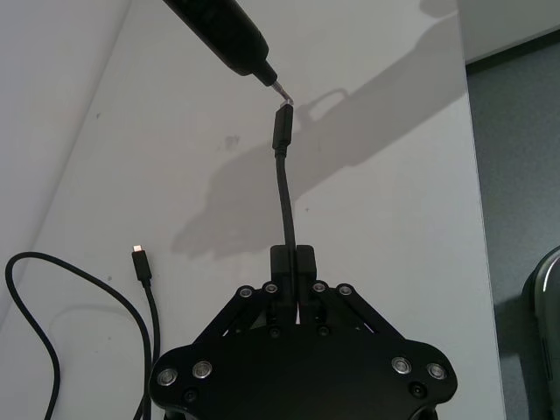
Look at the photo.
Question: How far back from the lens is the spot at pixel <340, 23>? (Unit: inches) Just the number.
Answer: 15

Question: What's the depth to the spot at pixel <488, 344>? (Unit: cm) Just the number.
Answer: 19

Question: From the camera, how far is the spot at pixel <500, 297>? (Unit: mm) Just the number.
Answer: 891

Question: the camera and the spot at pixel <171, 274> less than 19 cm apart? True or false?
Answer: False

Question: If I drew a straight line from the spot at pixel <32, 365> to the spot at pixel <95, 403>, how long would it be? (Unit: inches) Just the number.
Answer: 4

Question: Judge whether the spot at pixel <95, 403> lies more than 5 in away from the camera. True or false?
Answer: True

